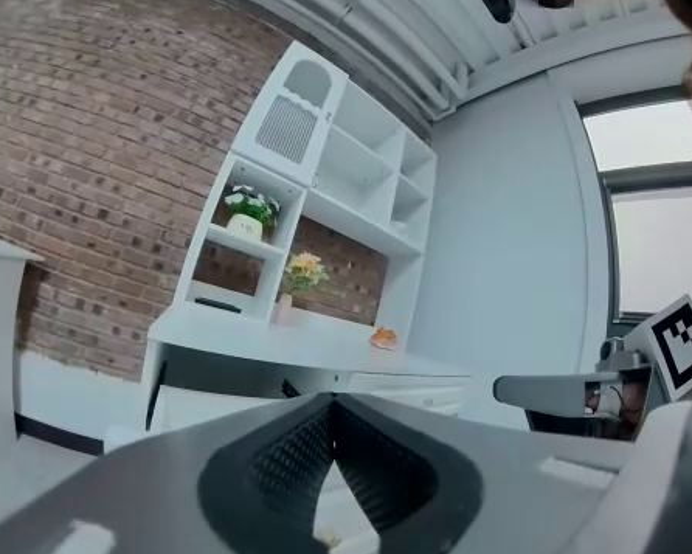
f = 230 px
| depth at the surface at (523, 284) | 108.3 centimeters. |
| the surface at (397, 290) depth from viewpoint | 127.8 centimeters. |
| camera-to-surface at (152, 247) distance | 75.8 centimeters. |
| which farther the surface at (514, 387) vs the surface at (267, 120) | The surface at (267, 120). |
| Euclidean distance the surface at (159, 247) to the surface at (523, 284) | 171.6 centimeters. |
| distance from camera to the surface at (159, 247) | 77.2 centimeters. |
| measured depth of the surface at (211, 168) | 88.7 centimeters. |
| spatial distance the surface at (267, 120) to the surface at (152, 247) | 65.9 centimeters. |
